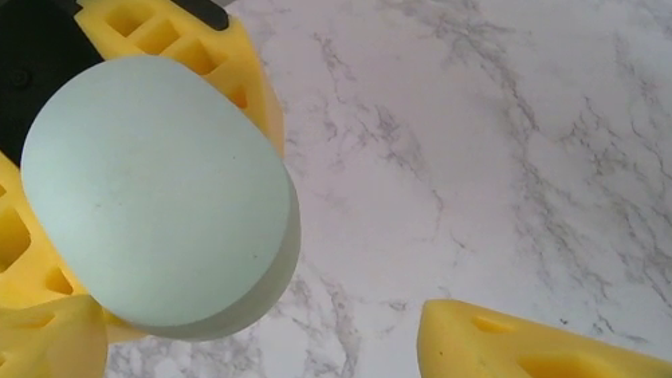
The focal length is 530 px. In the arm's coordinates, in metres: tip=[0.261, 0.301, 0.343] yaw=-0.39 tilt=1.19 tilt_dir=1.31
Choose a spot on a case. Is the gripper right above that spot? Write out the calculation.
Case: pixel (160, 196)
Where the gripper would land: (262, 320)
Error right in the image ≈ -0.009 m
Error up in the image ≈ 0.011 m
Image right, in the arm's axes = (cos(yaw), sin(yaw)) = (cos(-0.39), sin(-0.39)) = (0.925, -0.380)
Image up, in the arm's axes = (-sin(yaw), cos(yaw)) = (0.380, 0.925)
Move = error right * image right + error up * image up = -0.009 * (0.925, -0.380) + 0.011 * (0.380, 0.925) = (-0.004, 0.014) m
Target = tip + move = (0.261, 0.301) + (-0.004, 0.014) = (0.257, 0.315) m
Length of the move = sqrt((-0.004)^2 + 0.014^2) = 0.015 m
Lined up (within 0.02 m)? 0.015 < 0.02, so yes
